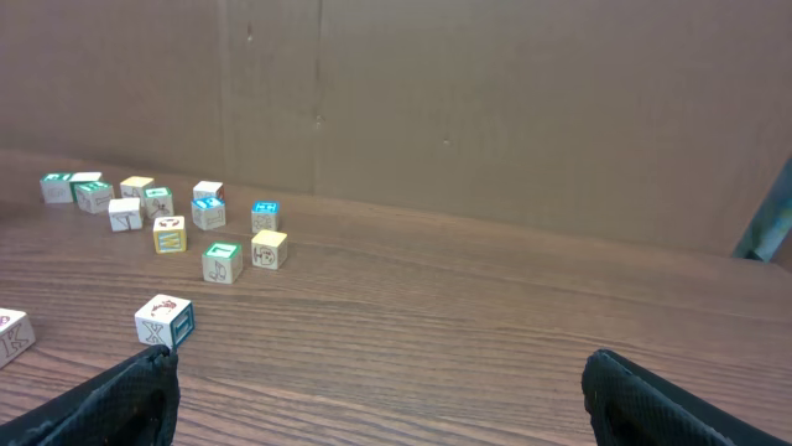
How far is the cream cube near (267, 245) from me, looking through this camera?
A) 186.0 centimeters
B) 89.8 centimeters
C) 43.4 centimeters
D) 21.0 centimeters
C) 43.4 centimeters
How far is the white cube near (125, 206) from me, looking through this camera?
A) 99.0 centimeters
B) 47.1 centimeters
B) 47.1 centimeters
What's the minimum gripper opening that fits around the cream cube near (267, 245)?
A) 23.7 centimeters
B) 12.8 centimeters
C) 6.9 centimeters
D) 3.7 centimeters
D) 3.7 centimeters
